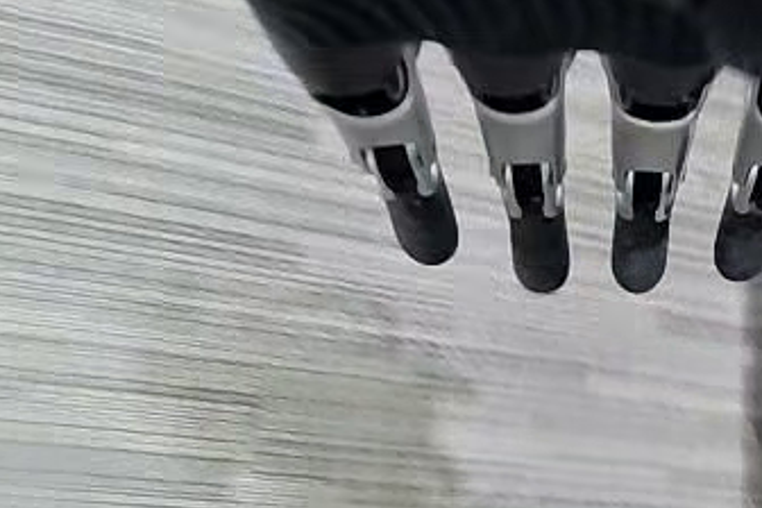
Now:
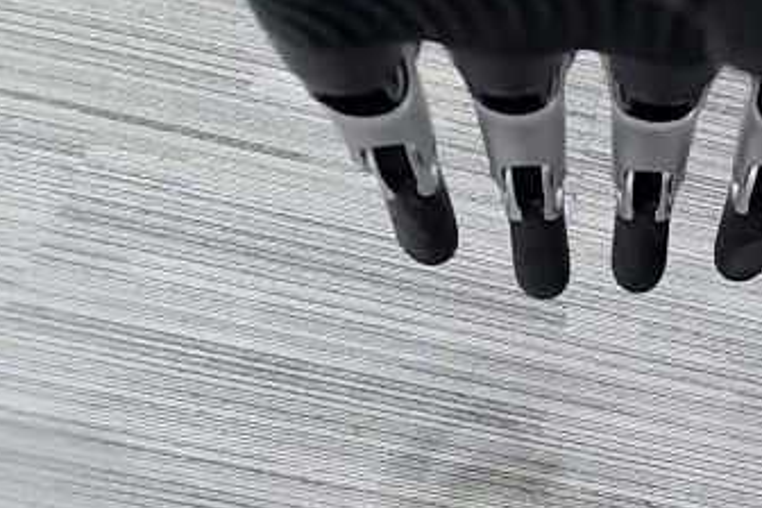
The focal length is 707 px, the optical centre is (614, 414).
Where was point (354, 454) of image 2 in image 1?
[75, 304]
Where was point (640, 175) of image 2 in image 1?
on the gripper
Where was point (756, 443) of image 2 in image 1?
hidden
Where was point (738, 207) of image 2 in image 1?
on the gripper
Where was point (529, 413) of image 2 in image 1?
[291, 251]
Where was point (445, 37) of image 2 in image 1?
on the gripper
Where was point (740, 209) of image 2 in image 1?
on the gripper
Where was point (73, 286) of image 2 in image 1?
out of view
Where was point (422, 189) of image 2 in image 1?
on the gripper
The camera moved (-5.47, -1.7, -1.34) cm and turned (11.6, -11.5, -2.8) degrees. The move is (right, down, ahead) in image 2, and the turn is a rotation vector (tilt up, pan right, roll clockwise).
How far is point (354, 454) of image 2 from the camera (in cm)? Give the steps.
In image 1: (75, 304)
Lens distortion: small
Corrected for the turn = (75, 304) rotated by (-11.6, 11.5, 2.8) degrees = (279, 433)
Disparity in x = 279 - 354 = -75 px
Pixels from centre = 279 - 614 = -335 px
Depth = (focal length * move right - pixels from centre * move ahead) / disparity = (707 * (-5.47) - (-335) * (-1.34)) / (-75) = (-3867.29 - 448.9) / (-75) = -4316.19 / (-75) = 57.5 cm
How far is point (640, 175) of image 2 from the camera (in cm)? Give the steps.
In image 1: it moves with the camera, so can't triangulate
Depth by eye ≈ 15.4 cm
